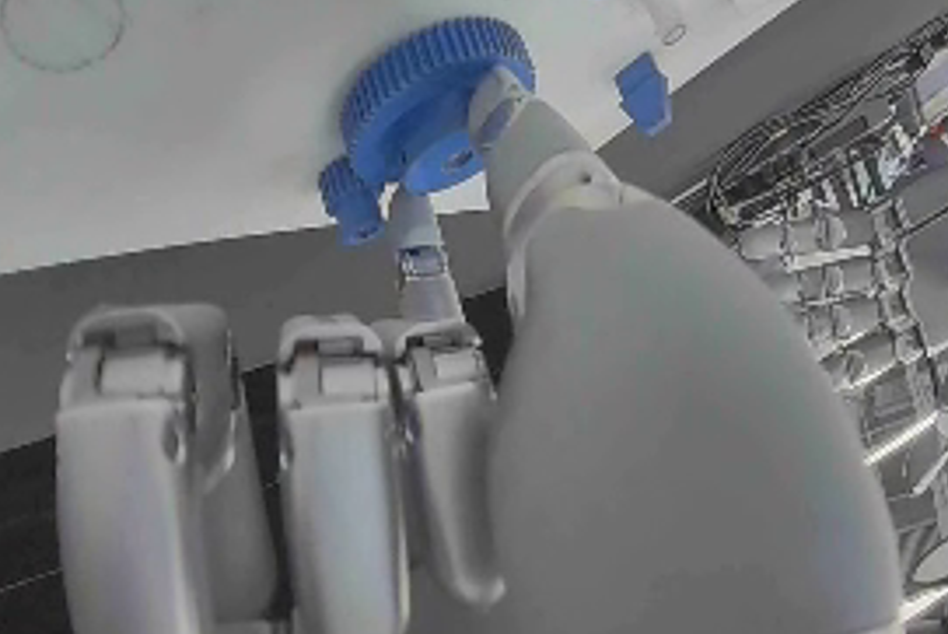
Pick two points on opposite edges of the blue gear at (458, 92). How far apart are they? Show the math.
Physical size ~ 5.6 cm
Edge pixels: (351, 164), (526, 48)
Size in pixels = sqrt((526 - 351)**2 + (164 - 48)**2) = 210 px
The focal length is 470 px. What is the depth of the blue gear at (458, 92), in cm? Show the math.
Depth = focal length * physical size / size in pixels = 470 * 5.6 / 210 = 12.5 cm
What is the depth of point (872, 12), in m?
0.276
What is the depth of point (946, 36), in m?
0.420
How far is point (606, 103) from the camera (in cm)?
21.5
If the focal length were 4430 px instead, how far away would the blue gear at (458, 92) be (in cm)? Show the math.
Depth = focal length * physical size / size in pixels = 4430 * 5.6 / 210 = 118.1 cm
